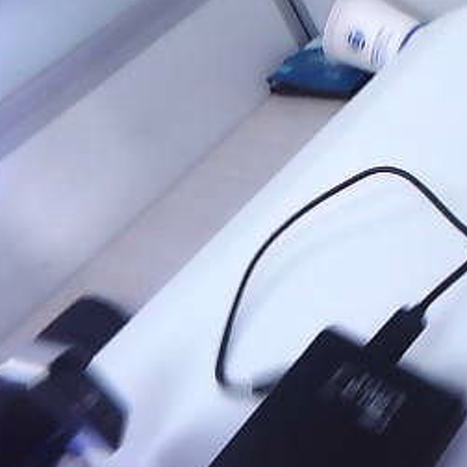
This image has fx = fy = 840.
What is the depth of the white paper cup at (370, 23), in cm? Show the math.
Real size ~ 6.6 cm
Endpoints: (348, 64), (384, 1)
Size in pixels = sqrt((384 - 348)**2 + (64 - 1)**2) = 73 px
Depth = focal length * real size / size in pixels = 840 * 6.6 / 73 = 75.9 cm
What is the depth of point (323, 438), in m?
0.388
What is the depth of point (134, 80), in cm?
80.3
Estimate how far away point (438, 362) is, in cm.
41.4
